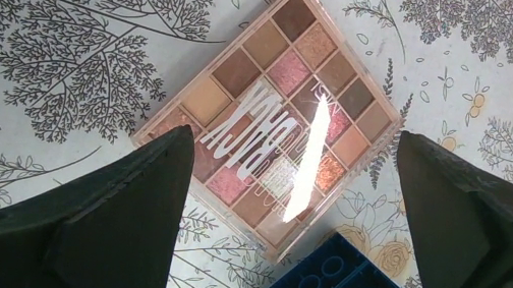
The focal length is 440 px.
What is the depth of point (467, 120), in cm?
28.9
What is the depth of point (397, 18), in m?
0.248
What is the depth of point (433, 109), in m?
0.273
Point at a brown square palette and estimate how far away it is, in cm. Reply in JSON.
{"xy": [276, 164], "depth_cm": 22.4}
